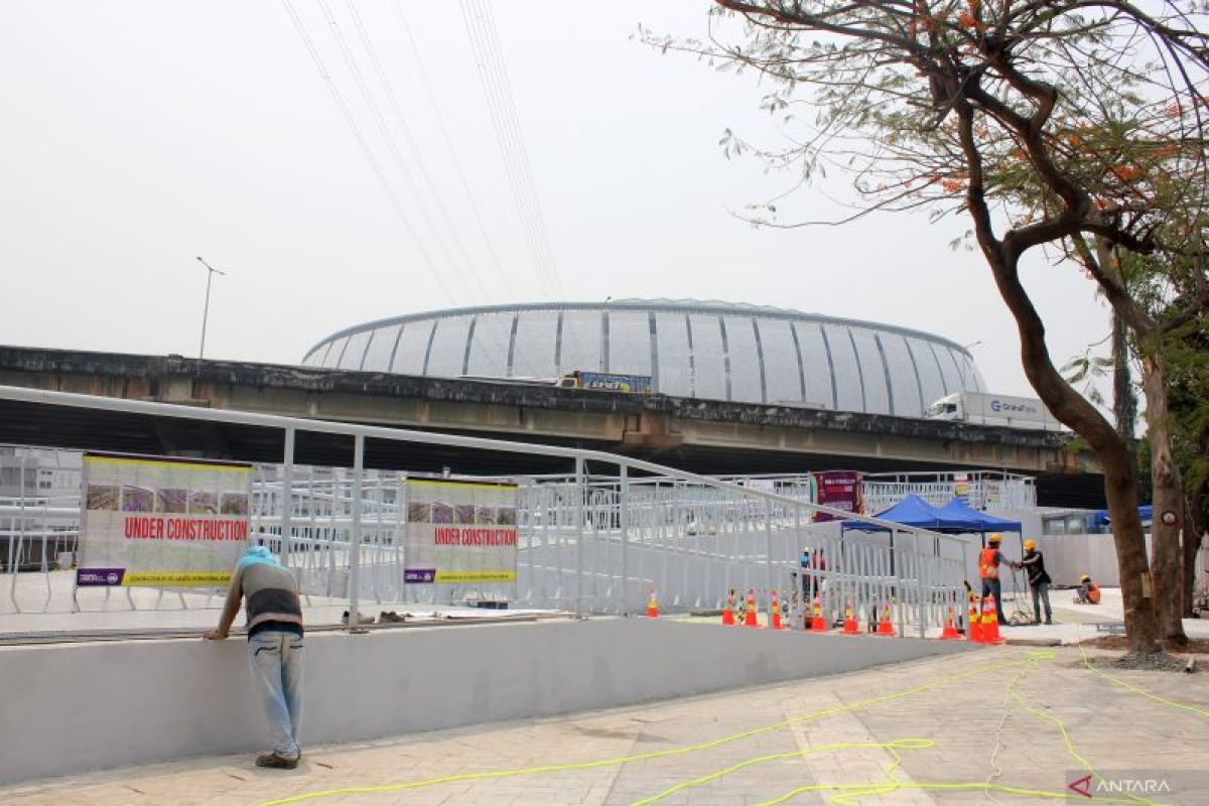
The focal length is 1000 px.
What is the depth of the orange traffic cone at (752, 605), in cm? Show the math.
Edge pixels: (748, 590), (752, 626)
True size ≈ 38.0 cm
Size in the image = √((752 − 748)² + (626 − 590)²) = 36 px
Depth = focal length × true size ÷ size in the image = 1000 × 38.0 ÷ 36 = 1055.6 cm
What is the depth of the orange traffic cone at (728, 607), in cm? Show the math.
Edge pixels: (729, 589), (728, 625)
True size ≈ 37.2 cm
Size in the image = √((729 − 728)² + (625 − 589)²) = 36 px
Depth = focal length × true size ÷ size in the image = 1000 × 37.2 ÷ 36 = 1033.3 cm
